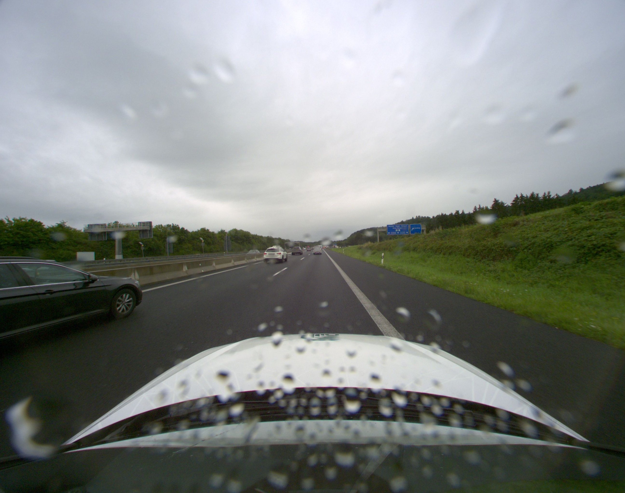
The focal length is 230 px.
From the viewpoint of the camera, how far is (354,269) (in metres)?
15.9

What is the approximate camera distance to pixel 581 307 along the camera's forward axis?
532cm

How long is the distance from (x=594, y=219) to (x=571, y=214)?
112cm

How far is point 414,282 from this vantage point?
31.8 feet

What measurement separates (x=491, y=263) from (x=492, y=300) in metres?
6.34

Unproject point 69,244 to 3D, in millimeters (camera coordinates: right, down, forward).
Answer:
(-61460, -85, 57990)

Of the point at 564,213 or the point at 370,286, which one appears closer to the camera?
the point at 370,286

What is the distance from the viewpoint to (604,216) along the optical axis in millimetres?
8751

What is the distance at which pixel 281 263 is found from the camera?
2290cm

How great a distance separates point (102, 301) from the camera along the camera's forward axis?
4.73 meters

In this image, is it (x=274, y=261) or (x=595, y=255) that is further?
(x=274, y=261)

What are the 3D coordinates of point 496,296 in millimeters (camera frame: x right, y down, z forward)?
(5015, 1433, 6545)

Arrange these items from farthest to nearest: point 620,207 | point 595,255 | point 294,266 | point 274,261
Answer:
point 274,261 > point 294,266 > point 620,207 > point 595,255

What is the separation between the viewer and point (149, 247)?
73996 millimetres

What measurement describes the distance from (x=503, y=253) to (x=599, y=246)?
12.9 ft

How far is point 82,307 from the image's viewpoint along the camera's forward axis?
14.3 ft

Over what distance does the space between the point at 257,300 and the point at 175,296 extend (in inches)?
118

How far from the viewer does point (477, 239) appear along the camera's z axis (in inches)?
564

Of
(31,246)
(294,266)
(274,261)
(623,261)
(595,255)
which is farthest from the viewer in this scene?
(31,246)

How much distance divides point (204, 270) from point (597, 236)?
18077mm

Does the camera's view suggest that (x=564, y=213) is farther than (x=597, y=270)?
Yes

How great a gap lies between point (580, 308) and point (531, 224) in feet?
27.4

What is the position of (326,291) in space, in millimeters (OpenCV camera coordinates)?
(313, 1579, 7977)
